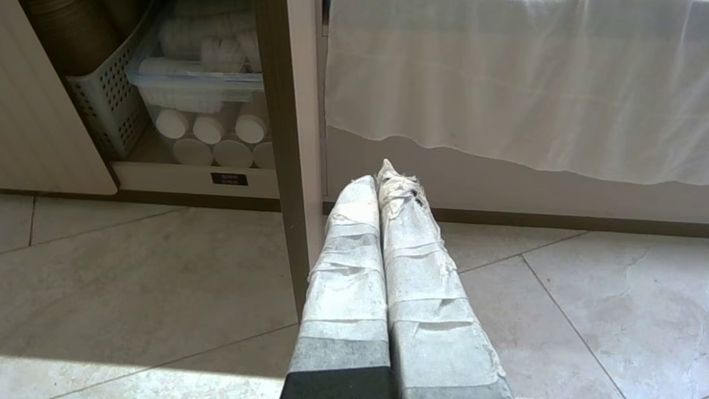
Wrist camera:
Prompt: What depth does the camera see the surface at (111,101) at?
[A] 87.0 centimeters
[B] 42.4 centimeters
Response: [A] 87.0 centimeters

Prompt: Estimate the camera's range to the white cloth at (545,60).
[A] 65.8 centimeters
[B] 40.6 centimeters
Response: [A] 65.8 centimeters

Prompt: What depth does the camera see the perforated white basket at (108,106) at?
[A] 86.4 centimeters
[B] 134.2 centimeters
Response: [A] 86.4 centimeters

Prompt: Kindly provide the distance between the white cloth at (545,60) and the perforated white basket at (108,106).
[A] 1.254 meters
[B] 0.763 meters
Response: [B] 0.763 meters

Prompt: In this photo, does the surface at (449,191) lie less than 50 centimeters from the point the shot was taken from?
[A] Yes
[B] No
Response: [B] No

